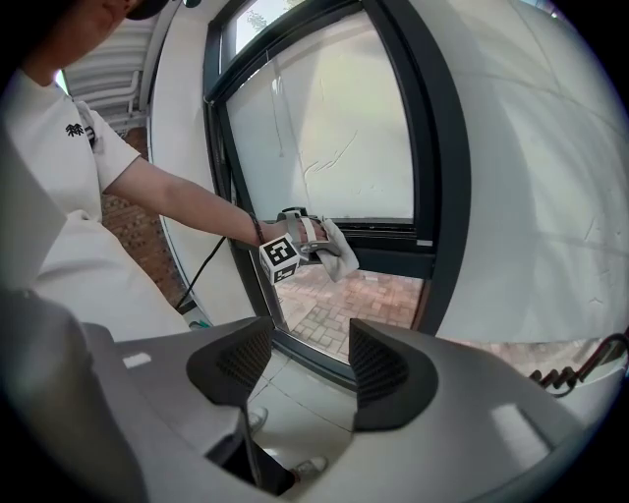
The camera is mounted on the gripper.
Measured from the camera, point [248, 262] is 81.7 cm away.
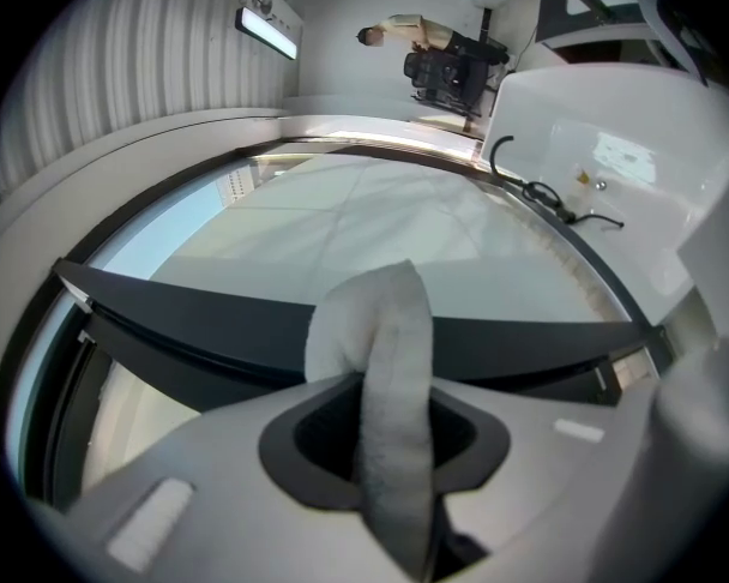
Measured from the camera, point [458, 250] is 42.2 cm away.
